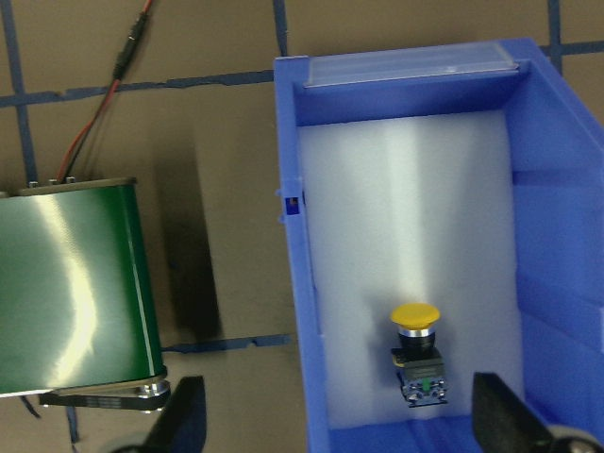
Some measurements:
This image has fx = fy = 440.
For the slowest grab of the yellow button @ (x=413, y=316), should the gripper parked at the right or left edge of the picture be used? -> left
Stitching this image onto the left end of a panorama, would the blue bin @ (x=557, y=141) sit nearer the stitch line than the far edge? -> yes
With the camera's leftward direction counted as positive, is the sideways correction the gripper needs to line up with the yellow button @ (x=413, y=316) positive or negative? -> negative
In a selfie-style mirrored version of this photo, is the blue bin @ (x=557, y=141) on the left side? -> yes
